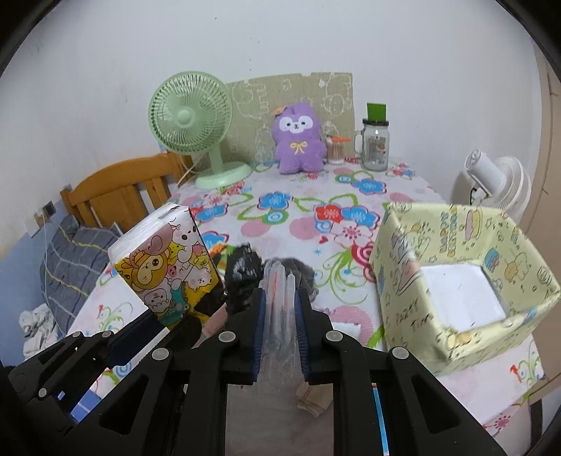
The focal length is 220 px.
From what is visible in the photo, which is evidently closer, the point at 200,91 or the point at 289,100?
the point at 200,91

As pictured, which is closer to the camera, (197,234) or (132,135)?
(197,234)

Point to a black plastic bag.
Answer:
(242, 281)

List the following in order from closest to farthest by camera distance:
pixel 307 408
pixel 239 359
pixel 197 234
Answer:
pixel 239 359 → pixel 197 234 → pixel 307 408

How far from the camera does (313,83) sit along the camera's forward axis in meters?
0.51

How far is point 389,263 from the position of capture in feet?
0.59

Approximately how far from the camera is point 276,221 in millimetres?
379

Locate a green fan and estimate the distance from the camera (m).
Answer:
(196, 123), 0.408 m

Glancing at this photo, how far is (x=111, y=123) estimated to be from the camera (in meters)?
0.58

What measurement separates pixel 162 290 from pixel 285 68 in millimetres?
661

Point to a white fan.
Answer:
[498, 182]

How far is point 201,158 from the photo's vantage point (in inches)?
26.99

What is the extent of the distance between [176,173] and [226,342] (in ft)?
2.45

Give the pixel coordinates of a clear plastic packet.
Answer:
(279, 291)

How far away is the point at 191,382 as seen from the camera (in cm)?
5.2

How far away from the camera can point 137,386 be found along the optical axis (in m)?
0.05

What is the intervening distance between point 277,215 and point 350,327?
25.5 cm

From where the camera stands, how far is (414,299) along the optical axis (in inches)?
4.80

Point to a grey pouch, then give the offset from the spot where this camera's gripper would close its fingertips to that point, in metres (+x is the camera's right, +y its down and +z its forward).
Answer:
[303, 272], offset (0.025, -0.003, 0.097)

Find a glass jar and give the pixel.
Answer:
(375, 147)

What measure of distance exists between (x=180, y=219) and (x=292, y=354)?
9.4cm

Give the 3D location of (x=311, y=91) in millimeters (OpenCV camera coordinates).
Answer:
(98, -443, 525)

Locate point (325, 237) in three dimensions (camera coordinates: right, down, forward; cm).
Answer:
(7.2, -0.4, 32.6)
